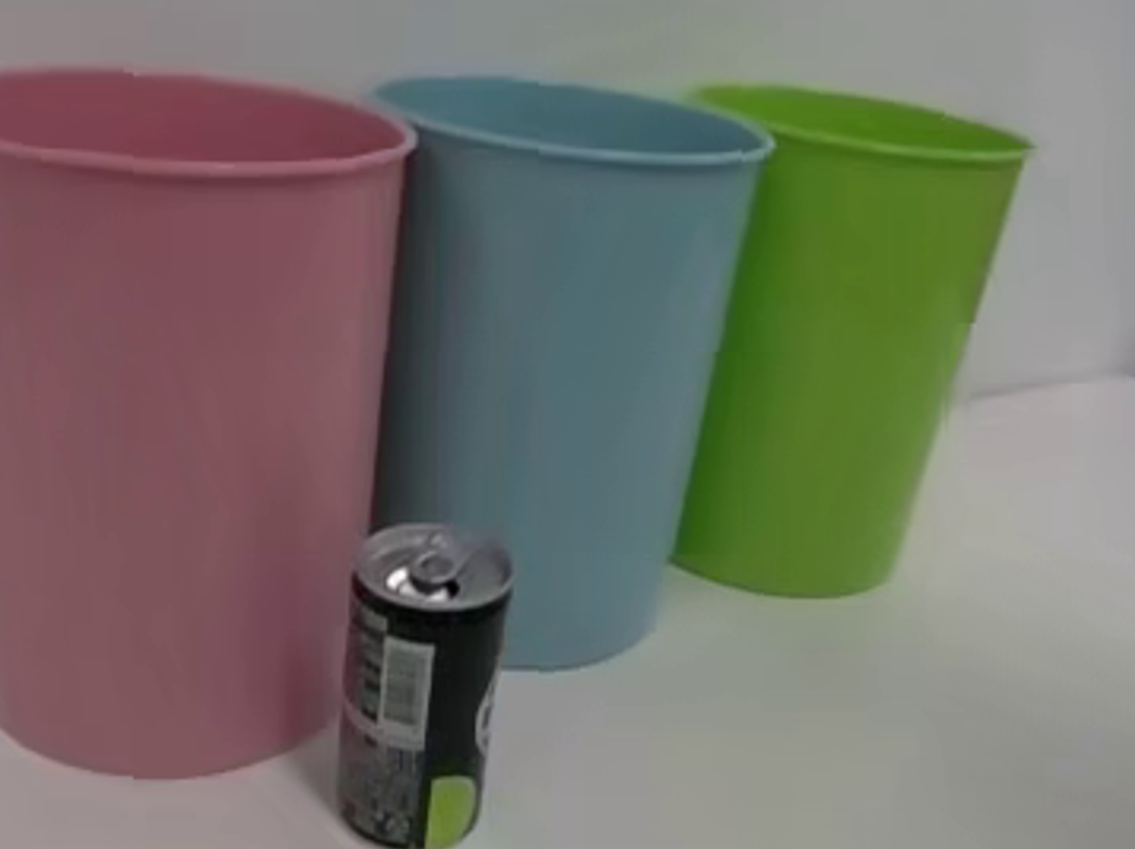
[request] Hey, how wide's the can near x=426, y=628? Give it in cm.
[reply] Around 4.8 centimetres, I'd say.
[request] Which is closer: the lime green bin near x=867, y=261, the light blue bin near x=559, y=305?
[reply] It looks like the light blue bin is nearer.
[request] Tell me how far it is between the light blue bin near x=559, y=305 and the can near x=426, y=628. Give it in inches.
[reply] Roughly 5.7 inches.
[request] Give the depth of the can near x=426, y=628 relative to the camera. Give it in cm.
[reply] 39.0 centimetres.
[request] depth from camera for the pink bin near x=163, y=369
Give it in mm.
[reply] Its depth is about 380 millimetres.
